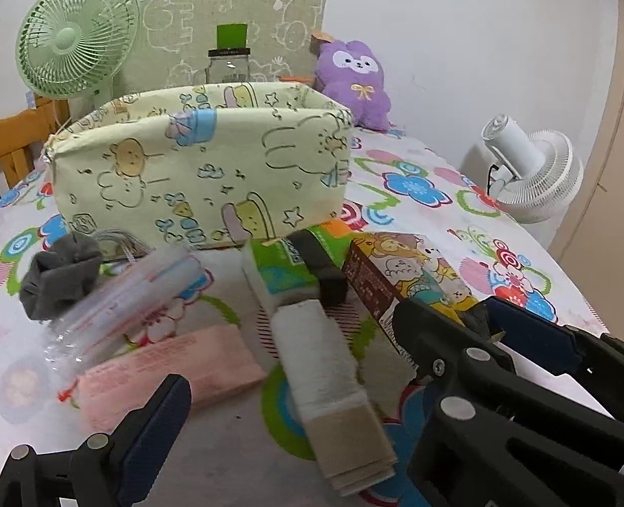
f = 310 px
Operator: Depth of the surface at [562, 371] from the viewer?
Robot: Looks like 87mm.
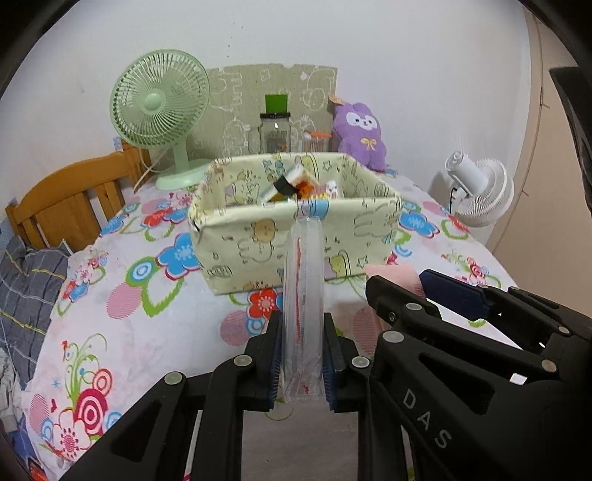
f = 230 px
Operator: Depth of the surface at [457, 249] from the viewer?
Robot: Looks like 296mm.
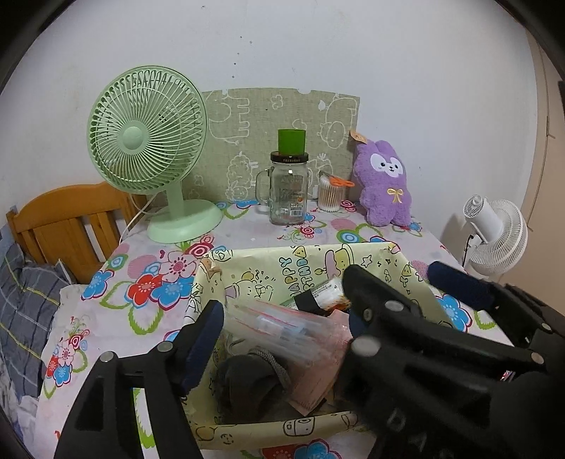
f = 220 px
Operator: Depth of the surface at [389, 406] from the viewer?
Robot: Looks like 39mm.
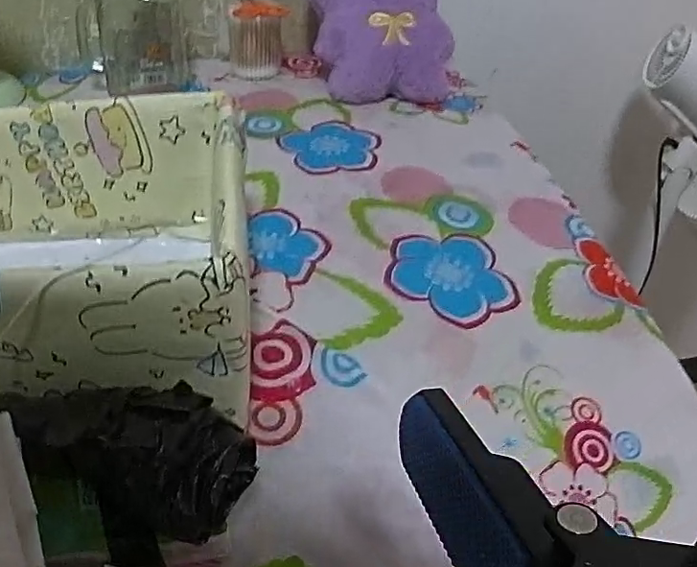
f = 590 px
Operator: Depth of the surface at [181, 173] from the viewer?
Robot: Looks like 315mm.
